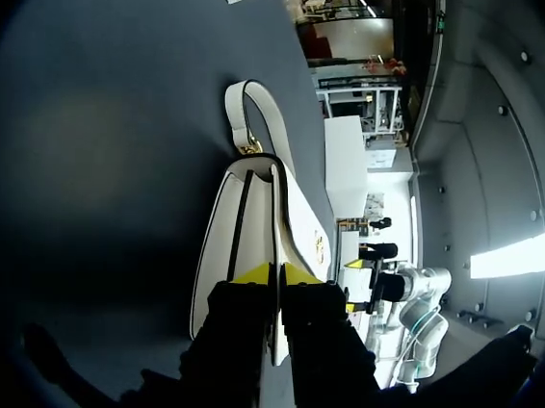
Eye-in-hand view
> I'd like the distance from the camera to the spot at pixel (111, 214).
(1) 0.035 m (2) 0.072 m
(2) 0.072 m
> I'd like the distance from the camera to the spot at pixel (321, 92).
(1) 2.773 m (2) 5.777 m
(1) 2.773 m
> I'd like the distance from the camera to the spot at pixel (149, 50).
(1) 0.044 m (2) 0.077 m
(2) 0.077 m
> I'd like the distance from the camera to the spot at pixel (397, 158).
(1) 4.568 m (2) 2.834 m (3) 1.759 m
(1) 4.568 m
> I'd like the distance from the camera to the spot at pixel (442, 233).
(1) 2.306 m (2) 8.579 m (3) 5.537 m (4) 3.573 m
(4) 3.573 m
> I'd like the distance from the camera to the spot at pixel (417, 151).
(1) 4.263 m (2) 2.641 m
(1) 4.263 m
